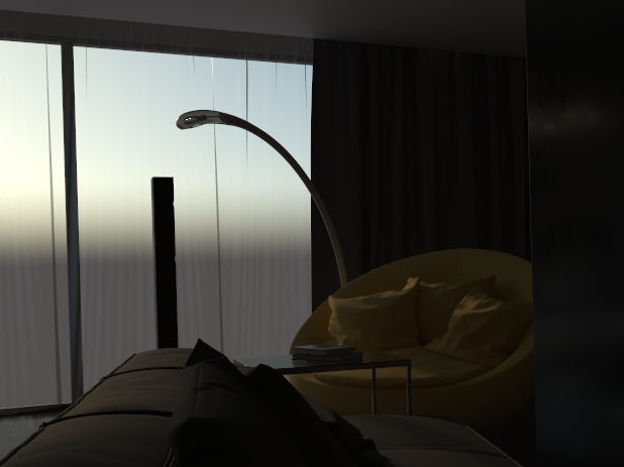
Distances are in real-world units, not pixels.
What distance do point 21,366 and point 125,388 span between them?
14.2ft

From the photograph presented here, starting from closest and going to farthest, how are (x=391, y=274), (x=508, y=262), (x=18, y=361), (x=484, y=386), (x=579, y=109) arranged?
(x=579, y=109) → (x=484, y=386) → (x=508, y=262) → (x=391, y=274) → (x=18, y=361)

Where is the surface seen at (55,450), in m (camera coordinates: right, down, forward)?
(-0.37, 0.31, 1.33)

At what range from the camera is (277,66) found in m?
6.73

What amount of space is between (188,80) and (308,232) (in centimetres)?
138

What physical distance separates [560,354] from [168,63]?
6224 mm

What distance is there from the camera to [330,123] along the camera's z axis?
647cm

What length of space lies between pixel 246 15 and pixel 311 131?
99 centimetres

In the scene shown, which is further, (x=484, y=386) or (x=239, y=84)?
(x=239, y=84)

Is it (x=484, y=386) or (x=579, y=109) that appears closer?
(x=579, y=109)

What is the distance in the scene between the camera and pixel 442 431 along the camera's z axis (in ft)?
8.66

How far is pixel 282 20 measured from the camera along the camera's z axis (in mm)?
5820

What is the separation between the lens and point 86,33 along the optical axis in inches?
245

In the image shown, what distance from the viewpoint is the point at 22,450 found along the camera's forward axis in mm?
1421

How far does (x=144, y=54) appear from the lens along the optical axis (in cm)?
635

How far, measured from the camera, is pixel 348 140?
21.2 ft

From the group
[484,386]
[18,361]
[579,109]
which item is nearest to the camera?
[579,109]

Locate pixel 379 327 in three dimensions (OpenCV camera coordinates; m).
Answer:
(0.36, 0.51, 4.80)

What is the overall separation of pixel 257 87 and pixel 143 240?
1397 millimetres

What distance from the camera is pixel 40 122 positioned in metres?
6.12

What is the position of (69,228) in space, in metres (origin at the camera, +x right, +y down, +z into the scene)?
(-1.61, -0.03, 6.20)

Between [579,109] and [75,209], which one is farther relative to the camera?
[75,209]

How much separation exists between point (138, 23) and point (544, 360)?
6.27 m
